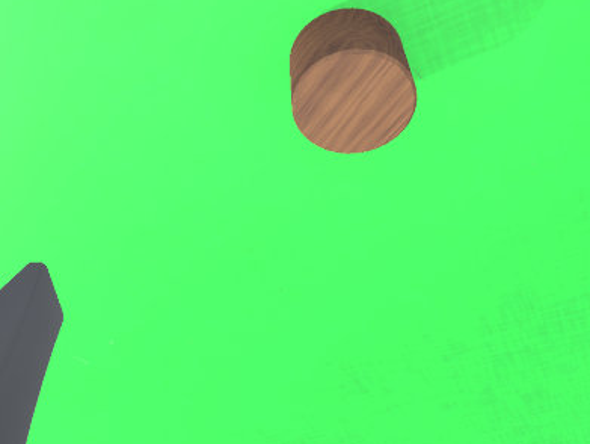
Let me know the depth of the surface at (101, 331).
Estimated at 33.1 cm.
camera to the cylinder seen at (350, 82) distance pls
Estimated at 20.1 cm.
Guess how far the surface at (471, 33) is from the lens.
It's about 22.3 cm away.
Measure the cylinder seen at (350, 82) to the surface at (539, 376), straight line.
Roughly 24.1 cm in a straight line.
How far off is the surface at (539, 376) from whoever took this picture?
The camera is 37.0 cm from the surface at (539, 376).
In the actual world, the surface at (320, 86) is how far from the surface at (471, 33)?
My estimate is 6.1 cm.
